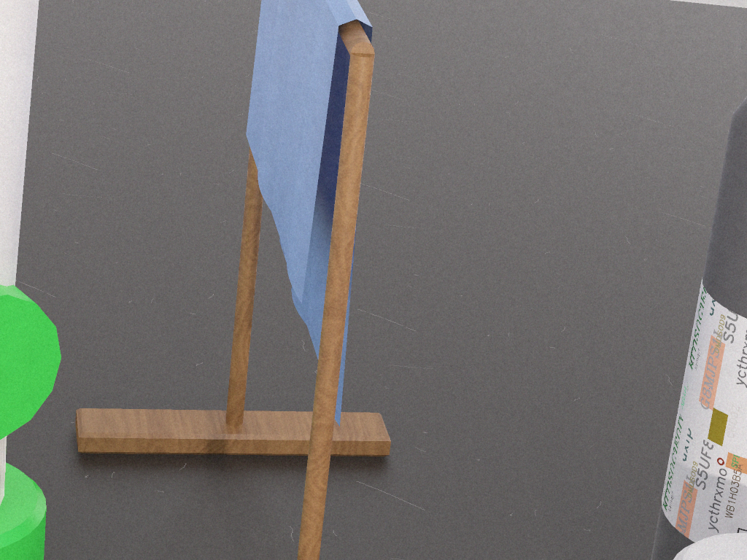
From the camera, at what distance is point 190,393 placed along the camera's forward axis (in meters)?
1.140

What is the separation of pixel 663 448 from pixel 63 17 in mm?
787

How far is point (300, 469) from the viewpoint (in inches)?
42.35

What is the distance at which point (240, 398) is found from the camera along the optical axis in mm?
1079

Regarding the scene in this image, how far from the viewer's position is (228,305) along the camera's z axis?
49.18 inches

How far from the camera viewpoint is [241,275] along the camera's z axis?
1053 millimetres

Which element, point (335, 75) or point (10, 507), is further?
point (10, 507)

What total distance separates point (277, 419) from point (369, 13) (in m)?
0.805

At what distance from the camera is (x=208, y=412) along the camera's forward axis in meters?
1.096

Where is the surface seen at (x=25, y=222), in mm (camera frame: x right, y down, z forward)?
(-219, -37, 1333)

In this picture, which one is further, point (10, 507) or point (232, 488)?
point (232, 488)

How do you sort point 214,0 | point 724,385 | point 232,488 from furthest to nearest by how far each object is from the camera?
1. point 214,0
2. point 232,488
3. point 724,385

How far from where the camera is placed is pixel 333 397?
82.8 centimetres

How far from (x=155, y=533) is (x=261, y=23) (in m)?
0.245

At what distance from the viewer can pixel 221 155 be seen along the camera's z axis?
1.479 meters

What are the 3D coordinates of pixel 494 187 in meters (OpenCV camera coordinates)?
(0.085, -0.065, 1.479)

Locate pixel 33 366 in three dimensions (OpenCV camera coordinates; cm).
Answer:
(-14.5, 3.7, 90.1)

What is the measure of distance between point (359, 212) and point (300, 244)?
572 millimetres

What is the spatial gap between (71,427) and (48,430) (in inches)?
0.49

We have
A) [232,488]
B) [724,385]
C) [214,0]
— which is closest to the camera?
[724,385]

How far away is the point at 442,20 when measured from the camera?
1.843m

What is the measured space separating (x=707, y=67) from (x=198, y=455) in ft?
2.807

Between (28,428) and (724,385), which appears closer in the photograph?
(724,385)
